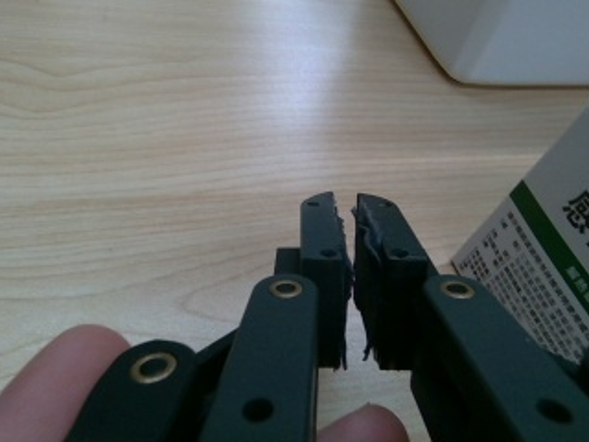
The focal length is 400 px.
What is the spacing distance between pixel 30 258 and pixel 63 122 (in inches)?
2.58

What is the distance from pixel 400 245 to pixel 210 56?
0.171m

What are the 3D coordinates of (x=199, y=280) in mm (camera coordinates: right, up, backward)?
(-31, -20, -133)

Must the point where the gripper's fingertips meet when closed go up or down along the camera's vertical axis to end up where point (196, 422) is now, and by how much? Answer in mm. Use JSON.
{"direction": "down", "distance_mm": 22}

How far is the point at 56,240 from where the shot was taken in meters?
0.134

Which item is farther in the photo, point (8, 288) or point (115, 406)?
point (8, 288)

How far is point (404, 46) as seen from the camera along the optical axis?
0.245 metres

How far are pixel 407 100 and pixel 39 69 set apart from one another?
178mm

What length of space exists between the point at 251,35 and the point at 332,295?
0.193 m

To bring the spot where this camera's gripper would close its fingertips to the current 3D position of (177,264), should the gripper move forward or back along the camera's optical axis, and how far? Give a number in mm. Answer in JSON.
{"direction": "forward", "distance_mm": 22}

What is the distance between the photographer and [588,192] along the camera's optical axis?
9.5cm

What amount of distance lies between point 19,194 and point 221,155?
0.074 meters

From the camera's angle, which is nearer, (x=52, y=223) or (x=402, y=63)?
(x=52, y=223)

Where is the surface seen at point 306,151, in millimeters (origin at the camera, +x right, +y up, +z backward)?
(5, 30, -176)

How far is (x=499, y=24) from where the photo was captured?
189 millimetres

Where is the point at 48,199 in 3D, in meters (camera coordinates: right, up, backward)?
(-0.087, 0.007, -0.143)

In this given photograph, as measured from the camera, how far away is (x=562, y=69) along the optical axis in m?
0.220

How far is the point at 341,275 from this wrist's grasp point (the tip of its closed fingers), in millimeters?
37

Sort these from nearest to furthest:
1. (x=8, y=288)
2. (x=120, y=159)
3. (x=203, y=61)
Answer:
1. (x=8, y=288)
2. (x=120, y=159)
3. (x=203, y=61)

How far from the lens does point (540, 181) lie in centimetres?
10.9

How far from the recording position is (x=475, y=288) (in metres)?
0.071

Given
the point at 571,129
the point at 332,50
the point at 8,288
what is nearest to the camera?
the point at 571,129

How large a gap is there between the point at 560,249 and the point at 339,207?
0.078 meters

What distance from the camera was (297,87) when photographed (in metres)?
0.203

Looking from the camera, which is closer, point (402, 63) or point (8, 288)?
point (8, 288)

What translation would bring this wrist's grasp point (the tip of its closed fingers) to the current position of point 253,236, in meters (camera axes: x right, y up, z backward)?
(-0.028, 0.002, -0.033)

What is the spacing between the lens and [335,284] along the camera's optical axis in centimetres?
7.7
